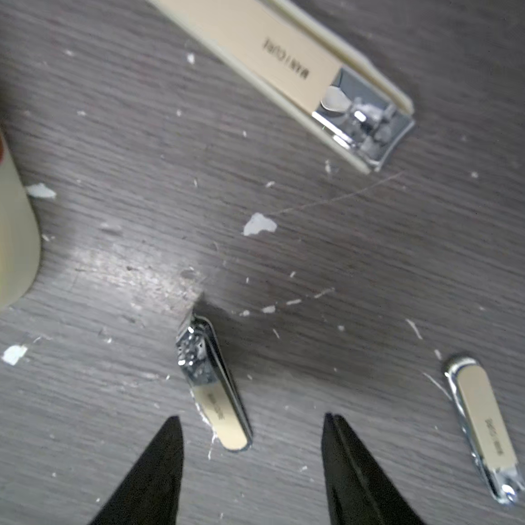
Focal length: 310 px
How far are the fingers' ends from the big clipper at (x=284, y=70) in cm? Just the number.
9.6

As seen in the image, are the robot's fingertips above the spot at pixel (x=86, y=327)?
No

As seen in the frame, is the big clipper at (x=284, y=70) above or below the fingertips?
Above

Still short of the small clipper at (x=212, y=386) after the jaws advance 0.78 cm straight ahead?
Yes

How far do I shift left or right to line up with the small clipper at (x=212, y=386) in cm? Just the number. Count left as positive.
2.1

